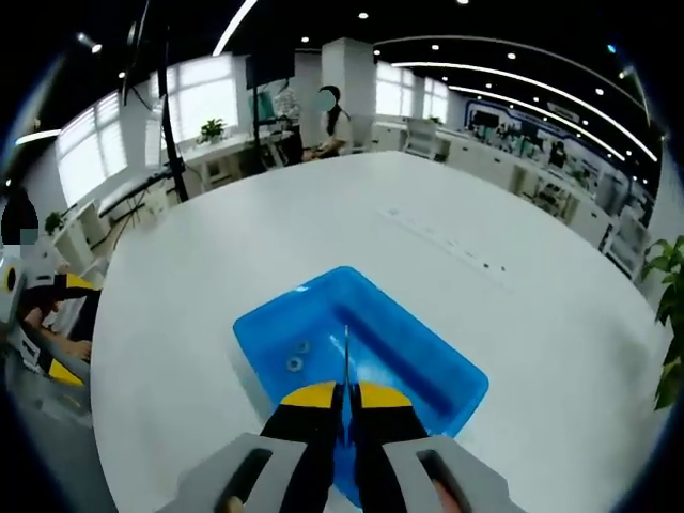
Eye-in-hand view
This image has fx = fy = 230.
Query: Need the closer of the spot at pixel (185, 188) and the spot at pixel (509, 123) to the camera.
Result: spot at pixel (185, 188)
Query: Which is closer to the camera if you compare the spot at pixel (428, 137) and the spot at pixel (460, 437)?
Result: spot at pixel (460, 437)
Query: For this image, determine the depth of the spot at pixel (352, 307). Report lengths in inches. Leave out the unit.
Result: 9.0
